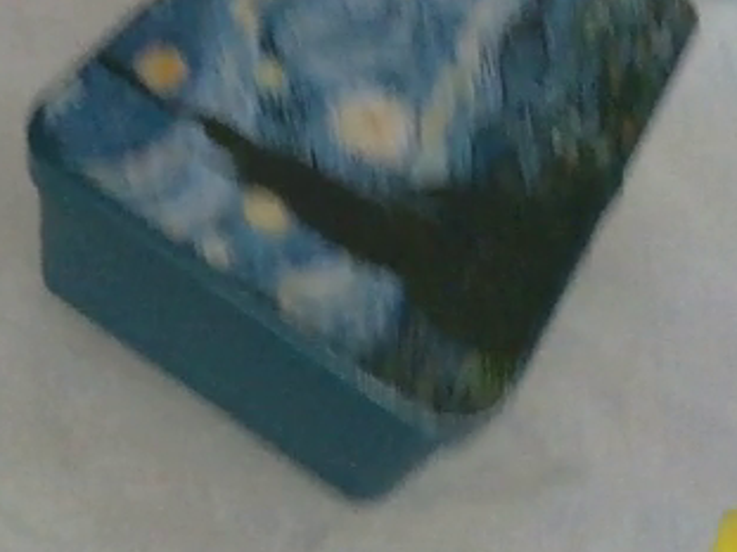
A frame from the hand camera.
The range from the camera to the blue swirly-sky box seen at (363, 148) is 9 in.
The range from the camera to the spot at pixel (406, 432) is 8 in.
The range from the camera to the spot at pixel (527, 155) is 10 in.
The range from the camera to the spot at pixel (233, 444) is 10 in.
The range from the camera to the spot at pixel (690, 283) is 13 in.
